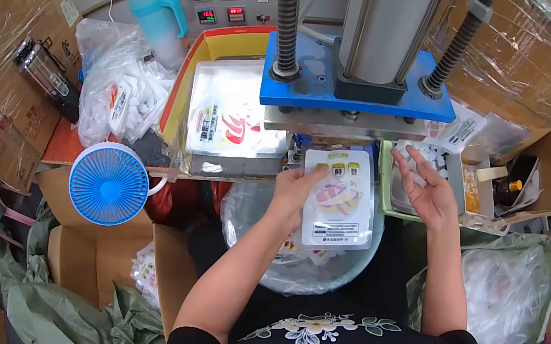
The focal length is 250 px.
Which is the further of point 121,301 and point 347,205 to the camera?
point 121,301

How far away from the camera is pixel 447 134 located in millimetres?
382

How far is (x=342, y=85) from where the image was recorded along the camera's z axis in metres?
0.228

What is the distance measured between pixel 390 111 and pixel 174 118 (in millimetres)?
383

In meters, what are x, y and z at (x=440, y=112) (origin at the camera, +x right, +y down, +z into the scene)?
(0.196, -0.071, 0.240)

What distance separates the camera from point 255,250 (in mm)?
324

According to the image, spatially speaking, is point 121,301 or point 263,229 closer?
point 263,229

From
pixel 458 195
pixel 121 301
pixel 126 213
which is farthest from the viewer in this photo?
pixel 121 301

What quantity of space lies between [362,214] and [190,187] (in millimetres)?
798

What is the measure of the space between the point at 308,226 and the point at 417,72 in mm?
282

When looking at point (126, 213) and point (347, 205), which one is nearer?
point (347, 205)

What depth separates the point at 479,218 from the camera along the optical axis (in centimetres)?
36.2

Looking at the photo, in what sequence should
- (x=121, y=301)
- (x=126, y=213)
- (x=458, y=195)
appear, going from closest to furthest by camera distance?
(x=458, y=195), (x=126, y=213), (x=121, y=301)

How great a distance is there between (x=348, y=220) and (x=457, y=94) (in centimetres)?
28.9

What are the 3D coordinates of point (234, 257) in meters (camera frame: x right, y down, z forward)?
(-0.058, 0.117, 0.323)

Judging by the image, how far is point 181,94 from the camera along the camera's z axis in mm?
475

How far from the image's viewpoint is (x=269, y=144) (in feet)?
1.667

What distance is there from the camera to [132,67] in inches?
19.57

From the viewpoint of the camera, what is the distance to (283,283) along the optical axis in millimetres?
477

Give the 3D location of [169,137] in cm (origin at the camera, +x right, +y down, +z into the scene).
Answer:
(-20.1, -6.4, 43.4)

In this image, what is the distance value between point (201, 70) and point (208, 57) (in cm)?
10.8

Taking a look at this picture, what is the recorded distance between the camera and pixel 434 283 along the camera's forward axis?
1.011 ft

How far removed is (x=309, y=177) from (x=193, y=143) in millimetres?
225
